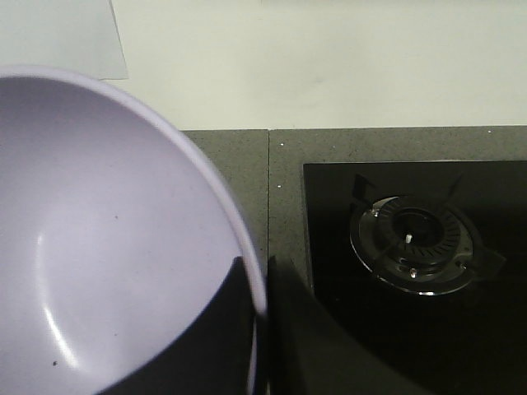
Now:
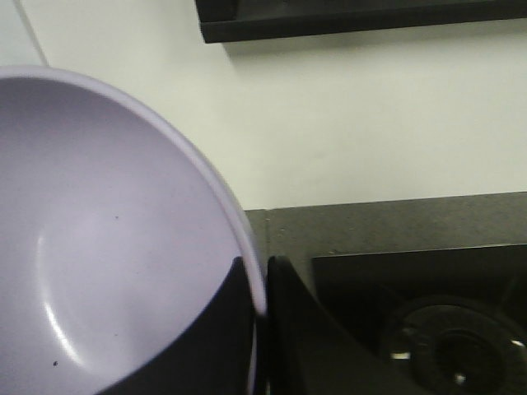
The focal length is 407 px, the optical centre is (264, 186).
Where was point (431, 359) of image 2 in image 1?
[390, 225]
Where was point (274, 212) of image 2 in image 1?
[276, 132]
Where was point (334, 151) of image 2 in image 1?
[329, 78]
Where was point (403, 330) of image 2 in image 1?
[371, 209]
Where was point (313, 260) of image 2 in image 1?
[304, 166]
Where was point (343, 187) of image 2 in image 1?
[335, 113]
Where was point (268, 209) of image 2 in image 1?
[270, 129]
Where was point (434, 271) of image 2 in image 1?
[401, 176]
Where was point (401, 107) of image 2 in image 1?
[386, 41]
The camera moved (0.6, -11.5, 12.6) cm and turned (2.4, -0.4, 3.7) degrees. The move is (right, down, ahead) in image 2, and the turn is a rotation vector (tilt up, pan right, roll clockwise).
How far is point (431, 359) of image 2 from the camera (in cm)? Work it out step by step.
In image 1: (390, 225)
Lens distortion: small
With the camera's turn undone = (390, 225) rotated by (-2.4, 0.4, -3.7) degrees = (397, 234)
Disparity in y = 234 − 359 = -125 px
Pixels from centre = 234 − 186 = 48 px
Depth = (focal length × move down − pixels from centre × move ahead) / disparity = (407 × (-11.5) − 48 × 12.6) / (-125) = (-4680.5 − 604.8) / (-125) = -5285.3 / (-125) = 42.3 cm
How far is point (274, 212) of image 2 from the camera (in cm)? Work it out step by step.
In image 1: (276, 132)
Lens distortion: small
With the camera's turn undone = (276, 132) rotated by (-2.4, 0.4, -3.7) degrees = (276, 148)
Disparity in y = 148 − 212 = -64 px
Pixels from centre = 148 − 186 = -38 px
Depth = (focal length × move down − pixels from centre × move ahead) / disparity = (407 × (-11.5) − (-38) × 12.6) / (-64) = (-4680.5 − (-478.8)) / (-64) = -4201.7 / (-64) = 65.7 cm
